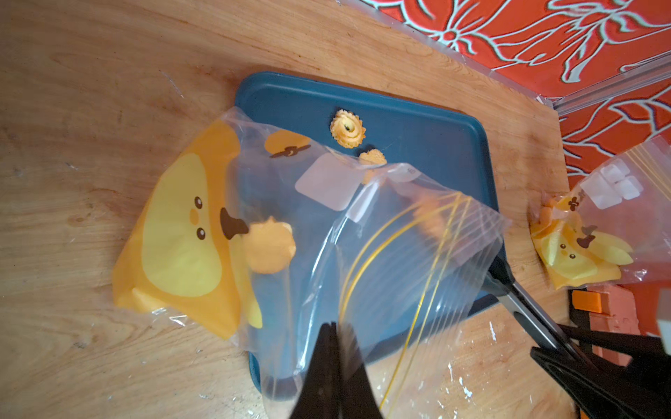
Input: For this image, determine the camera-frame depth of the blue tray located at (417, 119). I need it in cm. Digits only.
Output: 32
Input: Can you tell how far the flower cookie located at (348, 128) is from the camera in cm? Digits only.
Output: 26
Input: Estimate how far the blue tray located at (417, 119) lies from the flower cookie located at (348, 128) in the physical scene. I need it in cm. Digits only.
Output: 12
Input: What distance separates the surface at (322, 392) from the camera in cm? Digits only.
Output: 6
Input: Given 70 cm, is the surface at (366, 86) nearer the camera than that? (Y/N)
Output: Y
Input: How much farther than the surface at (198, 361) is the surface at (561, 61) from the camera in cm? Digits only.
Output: 30
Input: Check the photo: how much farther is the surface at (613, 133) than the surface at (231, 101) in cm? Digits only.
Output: 35
